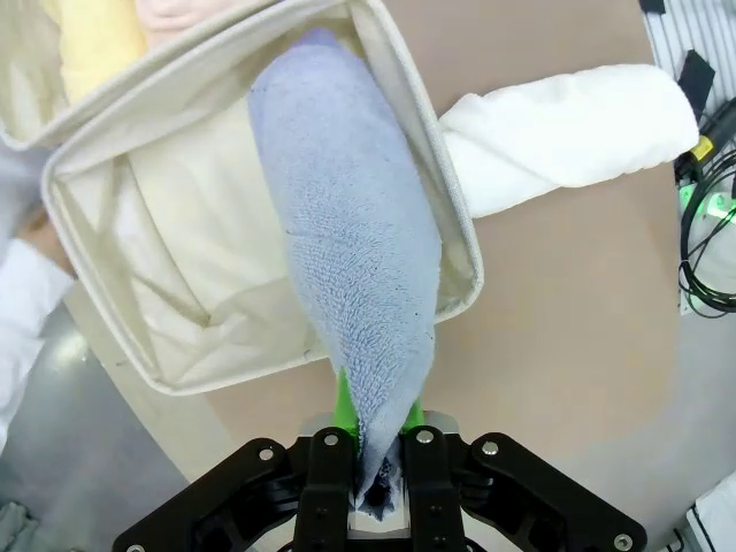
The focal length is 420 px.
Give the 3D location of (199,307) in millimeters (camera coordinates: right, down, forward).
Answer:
(-168, 26, 396)

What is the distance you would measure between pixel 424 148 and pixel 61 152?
25.6 cm

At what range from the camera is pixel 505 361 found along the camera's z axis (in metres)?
0.447

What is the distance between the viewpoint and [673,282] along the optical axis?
0.414m

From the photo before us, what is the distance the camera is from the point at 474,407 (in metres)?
0.472

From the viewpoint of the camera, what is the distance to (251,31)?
0.210 m

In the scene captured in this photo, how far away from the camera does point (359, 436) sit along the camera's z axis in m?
0.118

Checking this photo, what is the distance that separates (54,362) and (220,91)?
1921mm

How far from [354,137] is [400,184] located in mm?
27

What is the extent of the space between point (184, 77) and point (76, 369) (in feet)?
6.123

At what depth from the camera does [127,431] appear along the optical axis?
1.695 meters

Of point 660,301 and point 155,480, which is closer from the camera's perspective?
point 660,301

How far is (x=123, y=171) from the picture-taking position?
1.101ft

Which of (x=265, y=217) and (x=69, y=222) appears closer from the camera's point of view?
(x=69, y=222)

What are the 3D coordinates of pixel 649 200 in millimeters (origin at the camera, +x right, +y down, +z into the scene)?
(306, -88, 374)

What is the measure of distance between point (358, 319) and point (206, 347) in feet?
0.843

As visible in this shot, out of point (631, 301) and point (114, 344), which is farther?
point (114, 344)

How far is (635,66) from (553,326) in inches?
11.21

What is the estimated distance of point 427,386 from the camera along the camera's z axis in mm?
458

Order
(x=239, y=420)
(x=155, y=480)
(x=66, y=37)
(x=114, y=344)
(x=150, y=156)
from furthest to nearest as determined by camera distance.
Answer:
(x=155, y=480) > (x=114, y=344) > (x=239, y=420) > (x=150, y=156) > (x=66, y=37)

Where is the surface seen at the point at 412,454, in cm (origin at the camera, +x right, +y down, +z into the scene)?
(1.2, 4.6, 10.5)

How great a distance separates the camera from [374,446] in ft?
0.383

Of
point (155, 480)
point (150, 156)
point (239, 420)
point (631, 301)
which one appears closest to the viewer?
point (150, 156)
